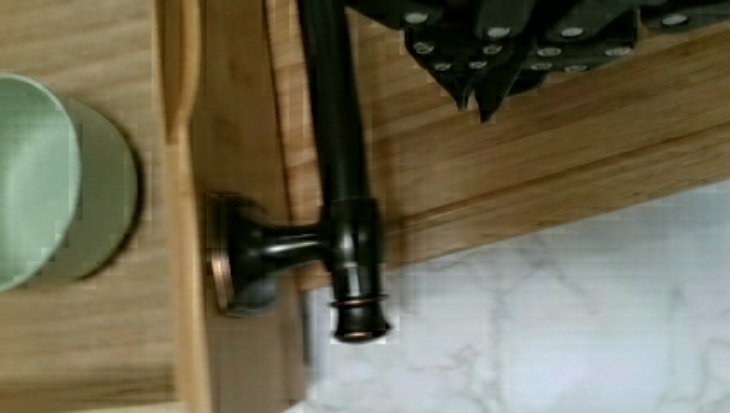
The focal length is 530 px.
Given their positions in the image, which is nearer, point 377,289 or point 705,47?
point 377,289

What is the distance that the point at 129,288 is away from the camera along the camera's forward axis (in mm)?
301

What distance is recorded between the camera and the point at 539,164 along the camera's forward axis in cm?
27.3

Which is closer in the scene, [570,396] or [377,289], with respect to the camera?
[377,289]

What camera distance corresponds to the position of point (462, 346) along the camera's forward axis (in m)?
0.286

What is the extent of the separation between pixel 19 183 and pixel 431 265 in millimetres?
251

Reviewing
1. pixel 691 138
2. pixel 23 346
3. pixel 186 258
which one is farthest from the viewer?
pixel 23 346

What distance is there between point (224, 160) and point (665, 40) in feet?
0.727

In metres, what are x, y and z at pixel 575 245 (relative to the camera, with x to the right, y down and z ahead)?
(0.106, 0.023, 0.277)

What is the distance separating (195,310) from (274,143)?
0.120 m

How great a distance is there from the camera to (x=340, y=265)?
0.212 metres

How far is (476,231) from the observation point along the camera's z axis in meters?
0.278

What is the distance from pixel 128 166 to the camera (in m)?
0.289

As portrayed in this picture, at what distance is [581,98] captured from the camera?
27.2cm

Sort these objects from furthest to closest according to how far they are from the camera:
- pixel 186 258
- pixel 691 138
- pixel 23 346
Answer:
pixel 23 346, pixel 691 138, pixel 186 258

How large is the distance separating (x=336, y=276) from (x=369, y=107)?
11.8 centimetres

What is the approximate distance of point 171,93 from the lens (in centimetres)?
21.3

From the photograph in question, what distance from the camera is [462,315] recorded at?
0.943ft

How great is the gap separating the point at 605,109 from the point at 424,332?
0.150m

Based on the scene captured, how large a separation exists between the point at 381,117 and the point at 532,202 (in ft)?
0.305

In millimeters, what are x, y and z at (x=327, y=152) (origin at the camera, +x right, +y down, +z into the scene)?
(-19, -20, 222)

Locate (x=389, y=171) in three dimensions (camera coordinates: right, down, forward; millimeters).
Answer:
(9, -16, 291)

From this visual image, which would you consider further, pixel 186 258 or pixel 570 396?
pixel 570 396
